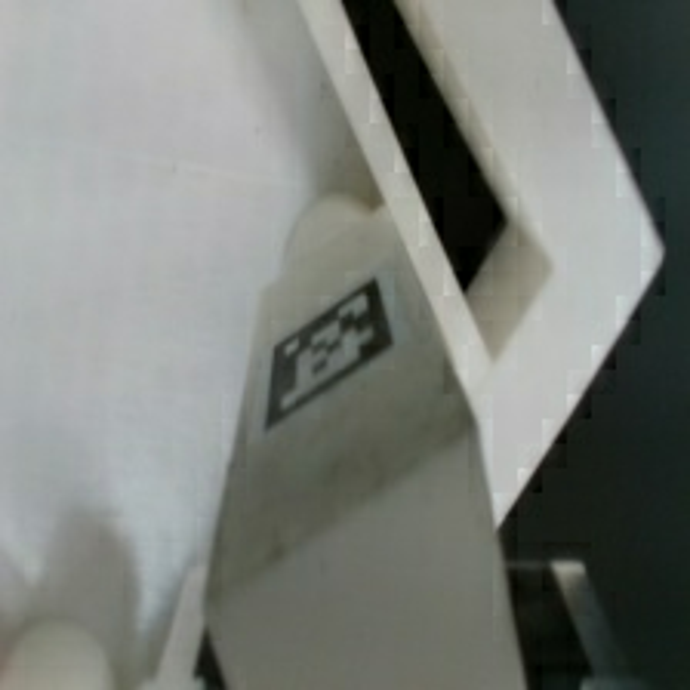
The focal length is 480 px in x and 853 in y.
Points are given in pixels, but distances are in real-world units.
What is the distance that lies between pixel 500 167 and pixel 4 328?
12.7 centimetres

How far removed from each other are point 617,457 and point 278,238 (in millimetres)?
114

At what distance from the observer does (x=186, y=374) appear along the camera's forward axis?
128 mm

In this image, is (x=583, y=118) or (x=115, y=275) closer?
(x=583, y=118)

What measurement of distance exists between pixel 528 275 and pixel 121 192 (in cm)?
10.4

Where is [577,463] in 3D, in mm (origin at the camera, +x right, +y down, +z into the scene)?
(72, 22, 155)

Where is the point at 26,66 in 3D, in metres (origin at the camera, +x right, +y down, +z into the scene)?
(-0.081, -0.038, 0.121)

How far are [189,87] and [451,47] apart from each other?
0.067 m

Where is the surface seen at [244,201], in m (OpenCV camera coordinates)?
(-0.028, -0.021, 0.131)

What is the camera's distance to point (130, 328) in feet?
0.427

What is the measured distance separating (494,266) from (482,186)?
0.046 feet

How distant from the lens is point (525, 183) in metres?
0.109

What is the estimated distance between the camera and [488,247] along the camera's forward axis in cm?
13.2

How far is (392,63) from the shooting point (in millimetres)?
125

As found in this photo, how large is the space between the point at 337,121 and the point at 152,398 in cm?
6.3

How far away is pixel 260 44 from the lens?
125 millimetres

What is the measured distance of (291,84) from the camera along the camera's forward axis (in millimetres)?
127

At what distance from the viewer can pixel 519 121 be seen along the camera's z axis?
0.107 meters

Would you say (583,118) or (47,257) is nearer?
(583,118)

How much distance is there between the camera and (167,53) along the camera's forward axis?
12.4cm
